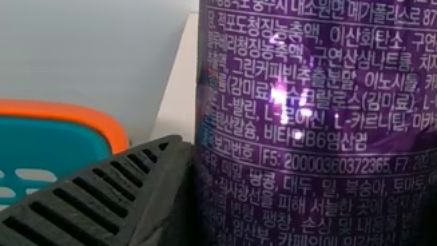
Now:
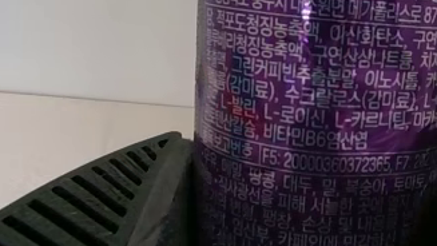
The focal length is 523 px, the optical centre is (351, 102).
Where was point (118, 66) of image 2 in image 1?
hidden
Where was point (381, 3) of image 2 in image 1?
moved
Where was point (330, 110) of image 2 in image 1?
moved
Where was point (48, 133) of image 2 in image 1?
hidden
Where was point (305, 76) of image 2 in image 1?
moved
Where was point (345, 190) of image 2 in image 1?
moved
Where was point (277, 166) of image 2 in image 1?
moved
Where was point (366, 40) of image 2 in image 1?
moved
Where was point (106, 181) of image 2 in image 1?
on the gripper
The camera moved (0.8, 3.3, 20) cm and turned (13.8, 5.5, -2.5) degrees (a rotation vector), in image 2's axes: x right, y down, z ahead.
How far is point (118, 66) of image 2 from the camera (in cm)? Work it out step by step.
Same point in image 1: hidden, so can't triangulate
Depth ≈ 22.0 cm
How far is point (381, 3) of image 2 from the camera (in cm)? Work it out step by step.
Same point in image 1: it moved, so can't triangulate
Depth ≈ 8.8 cm
